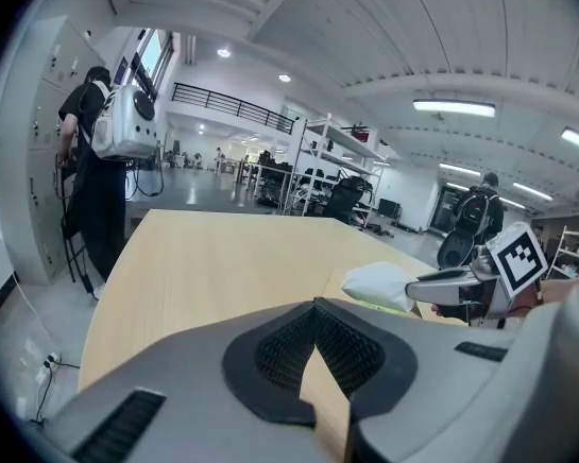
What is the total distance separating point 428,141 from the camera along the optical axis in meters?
2.776

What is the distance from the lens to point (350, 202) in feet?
7.015

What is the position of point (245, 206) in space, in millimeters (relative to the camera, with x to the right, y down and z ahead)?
(-704, -397, 2551)

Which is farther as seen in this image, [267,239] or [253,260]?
[267,239]

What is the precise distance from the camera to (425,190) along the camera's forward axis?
13.763ft

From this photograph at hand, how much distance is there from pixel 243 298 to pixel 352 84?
333.9 centimetres

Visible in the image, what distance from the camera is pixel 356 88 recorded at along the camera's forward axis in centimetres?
198.9

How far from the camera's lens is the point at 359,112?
2.650 m

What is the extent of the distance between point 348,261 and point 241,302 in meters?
0.367

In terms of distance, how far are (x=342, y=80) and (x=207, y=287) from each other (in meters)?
3.312

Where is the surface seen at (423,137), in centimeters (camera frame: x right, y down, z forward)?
(315.6, -226.8, 268.9)

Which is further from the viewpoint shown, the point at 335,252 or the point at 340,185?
the point at 340,185

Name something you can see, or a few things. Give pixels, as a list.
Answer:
- mezzanine railing (232, 108)

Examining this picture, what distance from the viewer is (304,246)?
21.69 inches

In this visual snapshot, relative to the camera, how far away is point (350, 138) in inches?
88.81

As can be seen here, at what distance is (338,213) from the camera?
2099 millimetres

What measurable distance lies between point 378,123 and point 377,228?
2.676 metres

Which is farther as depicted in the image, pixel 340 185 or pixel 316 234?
pixel 340 185
